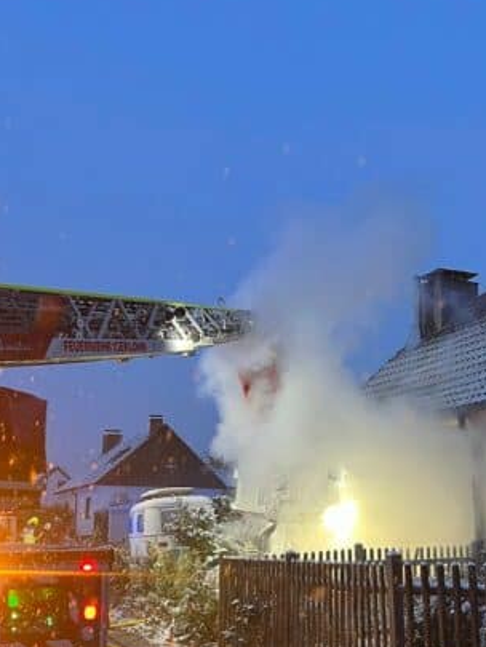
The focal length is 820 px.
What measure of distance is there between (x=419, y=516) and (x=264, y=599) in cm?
599

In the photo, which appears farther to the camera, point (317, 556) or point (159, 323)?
point (159, 323)

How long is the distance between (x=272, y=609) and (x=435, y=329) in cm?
1212

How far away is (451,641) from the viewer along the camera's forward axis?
6.29m

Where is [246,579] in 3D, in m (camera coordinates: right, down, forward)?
(0.04, 2.99, 9.31)

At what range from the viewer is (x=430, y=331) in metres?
19.5

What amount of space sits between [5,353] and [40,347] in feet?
2.29

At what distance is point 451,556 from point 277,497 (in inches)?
201

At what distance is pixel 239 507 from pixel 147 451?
27701 mm

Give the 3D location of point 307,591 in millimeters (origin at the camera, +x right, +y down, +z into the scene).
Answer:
(628, 2607, 7708)

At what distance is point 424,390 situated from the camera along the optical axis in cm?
1532

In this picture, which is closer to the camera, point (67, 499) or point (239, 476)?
point (239, 476)

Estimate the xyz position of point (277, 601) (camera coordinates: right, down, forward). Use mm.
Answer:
(361, 2938, 8385)

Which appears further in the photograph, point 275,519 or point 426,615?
point 275,519

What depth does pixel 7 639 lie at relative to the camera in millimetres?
4804

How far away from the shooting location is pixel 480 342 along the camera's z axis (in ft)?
52.0

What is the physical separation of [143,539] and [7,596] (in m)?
17.5

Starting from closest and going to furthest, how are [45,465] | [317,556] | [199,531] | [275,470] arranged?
1. [45,465]
2. [317,556]
3. [199,531]
4. [275,470]

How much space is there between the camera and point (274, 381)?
1675 centimetres

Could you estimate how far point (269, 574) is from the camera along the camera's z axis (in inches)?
342

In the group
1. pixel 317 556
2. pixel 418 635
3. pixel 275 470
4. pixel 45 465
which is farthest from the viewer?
pixel 275 470

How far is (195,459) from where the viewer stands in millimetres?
46977

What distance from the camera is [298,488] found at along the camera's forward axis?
16.5 meters
